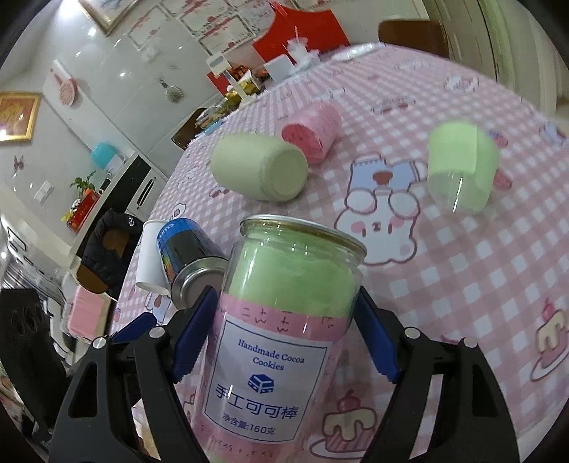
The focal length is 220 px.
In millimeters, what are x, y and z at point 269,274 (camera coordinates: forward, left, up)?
(79, 5, -15)

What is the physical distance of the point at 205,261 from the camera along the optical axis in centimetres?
16.6

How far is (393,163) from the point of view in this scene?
0.628ft

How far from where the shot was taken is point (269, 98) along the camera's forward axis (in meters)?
0.58

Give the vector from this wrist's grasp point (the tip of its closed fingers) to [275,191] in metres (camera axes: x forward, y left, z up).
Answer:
(0.081, 0.009, 0.076)

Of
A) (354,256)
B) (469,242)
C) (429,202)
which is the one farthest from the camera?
(429,202)

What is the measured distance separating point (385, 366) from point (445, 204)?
13.2 centimetres

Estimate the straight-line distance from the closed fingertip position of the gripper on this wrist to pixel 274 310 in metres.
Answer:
0.06

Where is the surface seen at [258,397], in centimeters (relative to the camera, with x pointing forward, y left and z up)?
(6.7, 1.0, -6.4)

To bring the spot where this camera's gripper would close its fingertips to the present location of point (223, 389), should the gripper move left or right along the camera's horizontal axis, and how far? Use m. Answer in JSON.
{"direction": "left", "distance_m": 0.026}

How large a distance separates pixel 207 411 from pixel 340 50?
1.02 meters

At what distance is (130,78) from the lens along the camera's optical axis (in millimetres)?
846

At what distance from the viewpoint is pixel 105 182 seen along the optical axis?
1074mm

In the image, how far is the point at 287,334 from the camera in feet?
0.24

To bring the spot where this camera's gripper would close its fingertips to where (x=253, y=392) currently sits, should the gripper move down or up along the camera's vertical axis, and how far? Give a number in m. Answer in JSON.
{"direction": "down", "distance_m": 0.025}

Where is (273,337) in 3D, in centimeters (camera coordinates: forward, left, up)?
(7.3, 0.4, -3.8)

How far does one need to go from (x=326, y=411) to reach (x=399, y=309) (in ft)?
0.27

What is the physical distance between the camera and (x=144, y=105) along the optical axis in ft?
3.34

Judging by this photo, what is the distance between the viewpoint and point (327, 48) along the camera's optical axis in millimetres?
717

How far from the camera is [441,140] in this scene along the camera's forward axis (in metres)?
0.11

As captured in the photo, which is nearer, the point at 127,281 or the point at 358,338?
the point at 358,338

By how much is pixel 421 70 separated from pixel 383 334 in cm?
46.1

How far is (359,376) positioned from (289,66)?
34.73 inches

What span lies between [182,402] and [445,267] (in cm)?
25.9

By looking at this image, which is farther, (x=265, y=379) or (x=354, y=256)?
(x=354, y=256)

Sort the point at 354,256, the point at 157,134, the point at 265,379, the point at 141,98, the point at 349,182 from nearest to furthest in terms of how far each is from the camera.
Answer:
the point at 265,379 < the point at 354,256 < the point at 349,182 < the point at 141,98 < the point at 157,134

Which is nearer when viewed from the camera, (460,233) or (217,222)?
(460,233)
